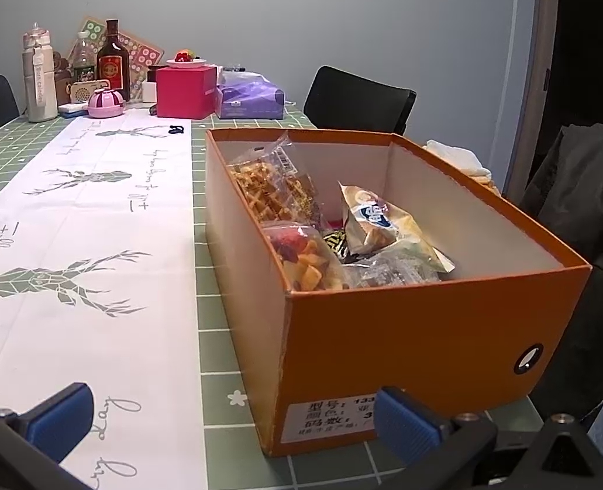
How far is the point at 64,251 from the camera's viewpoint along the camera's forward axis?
0.402 m

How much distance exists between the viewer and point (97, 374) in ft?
0.873

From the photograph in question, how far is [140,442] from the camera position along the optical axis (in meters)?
0.226

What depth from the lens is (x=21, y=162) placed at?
647 mm

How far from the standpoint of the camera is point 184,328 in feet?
1.060

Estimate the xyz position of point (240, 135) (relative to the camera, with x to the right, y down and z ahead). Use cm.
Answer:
(-5.9, -11.1, 43.0)

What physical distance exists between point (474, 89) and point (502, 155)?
0.958 feet

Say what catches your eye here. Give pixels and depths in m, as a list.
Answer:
- blue logo (379, 218): 0.391 m
- waffle bag (271, 182): 0.404 m
- open box (406, 333): 0.209 m
- fruit-coloured bag (303, 259): 0.312 m
- white sticker (326, 420): 0.224 m

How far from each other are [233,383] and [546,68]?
10.389 ft

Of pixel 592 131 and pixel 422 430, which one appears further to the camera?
pixel 592 131

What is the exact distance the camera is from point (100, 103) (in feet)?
3.060

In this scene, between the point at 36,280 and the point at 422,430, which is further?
the point at 36,280

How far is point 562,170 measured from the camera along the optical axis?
68.8 cm

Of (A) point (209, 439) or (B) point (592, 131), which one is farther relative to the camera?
(B) point (592, 131)

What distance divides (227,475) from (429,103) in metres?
1.410

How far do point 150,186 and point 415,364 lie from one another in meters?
0.464

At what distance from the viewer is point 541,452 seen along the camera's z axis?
7.1 centimetres

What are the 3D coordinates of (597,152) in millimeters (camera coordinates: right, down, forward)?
(540, -175, 647)
